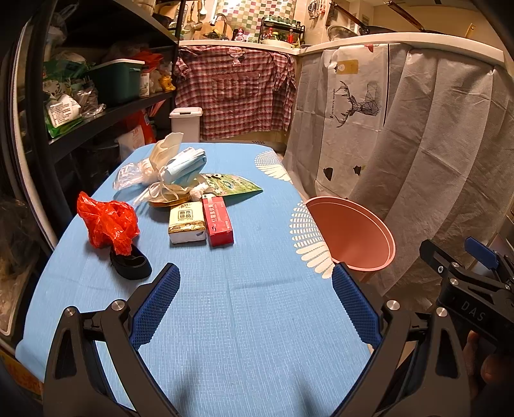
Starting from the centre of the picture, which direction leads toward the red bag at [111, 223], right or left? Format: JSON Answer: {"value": "left"}
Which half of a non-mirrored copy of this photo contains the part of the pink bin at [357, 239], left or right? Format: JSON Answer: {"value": "right"}
